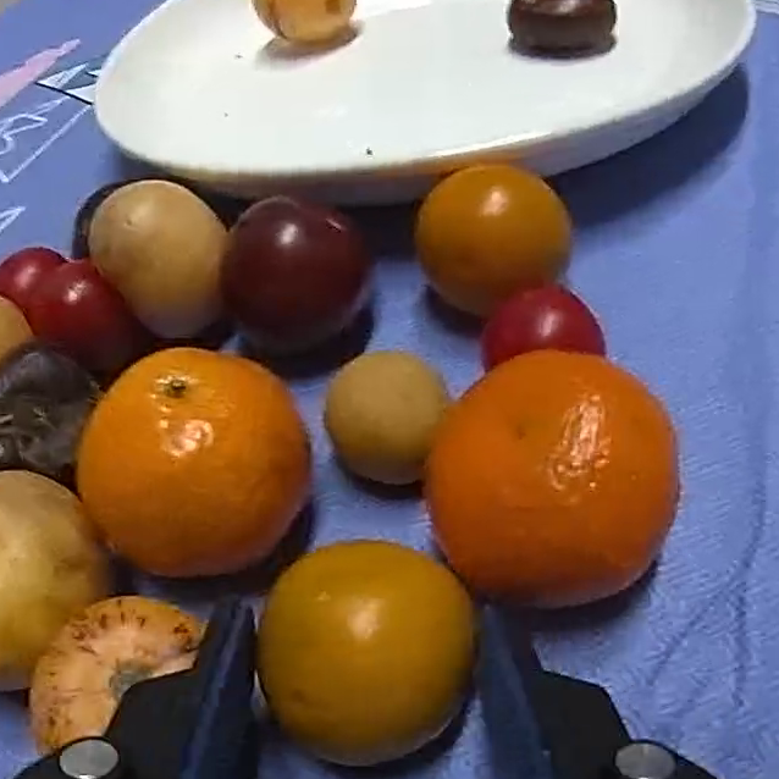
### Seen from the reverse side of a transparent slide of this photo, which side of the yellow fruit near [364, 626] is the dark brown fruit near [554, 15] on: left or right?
Left.

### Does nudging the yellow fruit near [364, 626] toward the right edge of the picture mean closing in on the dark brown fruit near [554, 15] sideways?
Yes.

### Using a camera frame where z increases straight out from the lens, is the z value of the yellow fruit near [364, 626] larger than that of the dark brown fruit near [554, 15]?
No.

